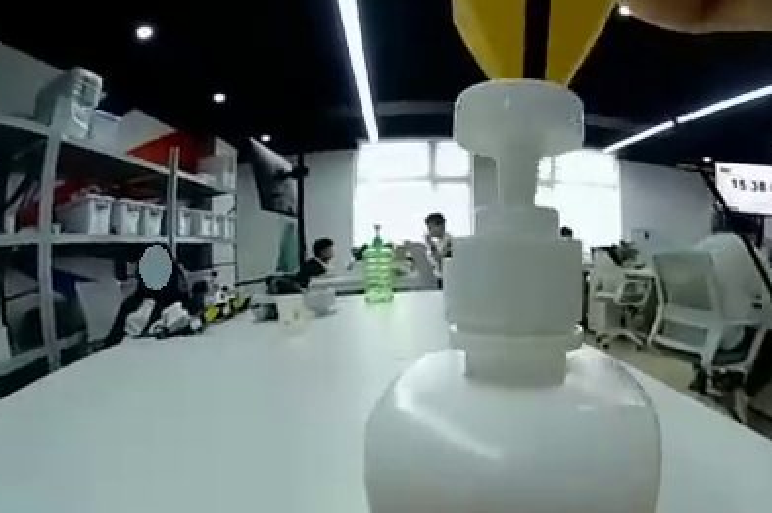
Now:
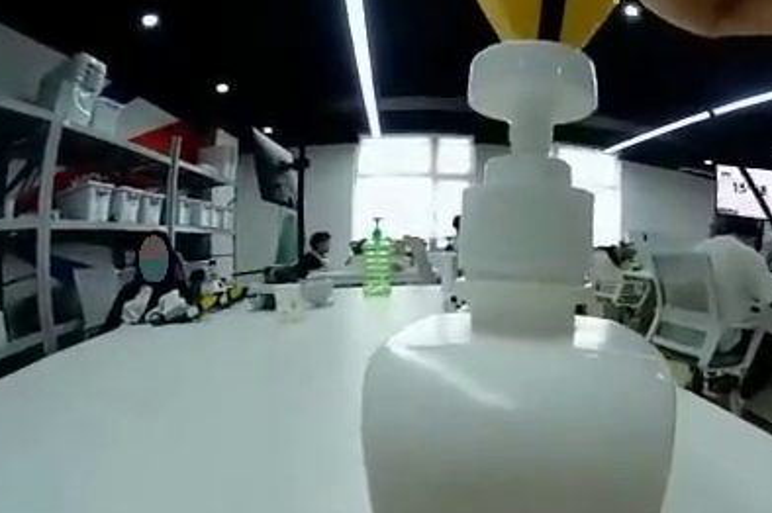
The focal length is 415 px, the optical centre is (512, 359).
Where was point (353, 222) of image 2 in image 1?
[354, 228]
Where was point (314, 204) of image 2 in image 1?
[314, 211]
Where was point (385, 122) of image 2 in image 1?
[382, 127]
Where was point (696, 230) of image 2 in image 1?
[697, 227]
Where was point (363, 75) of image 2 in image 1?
[360, 80]
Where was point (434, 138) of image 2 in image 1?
[432, 141]
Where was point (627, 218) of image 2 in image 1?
[628, 216]
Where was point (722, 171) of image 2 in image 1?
[720, 168]
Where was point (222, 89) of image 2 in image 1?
[219, 98]
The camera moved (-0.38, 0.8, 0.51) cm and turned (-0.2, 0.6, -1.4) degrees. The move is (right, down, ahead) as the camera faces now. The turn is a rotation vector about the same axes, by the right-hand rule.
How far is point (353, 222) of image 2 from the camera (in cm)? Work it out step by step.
Match in image 1: (354, 228)
Lens distortion: too large to triangulate
Estimated depth: about 572.5 cm
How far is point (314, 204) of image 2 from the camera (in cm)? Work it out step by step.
Match in image 1: (314, 211)
Lens distortion: too large to triangulate
Estimated depth: about 545.8 cm
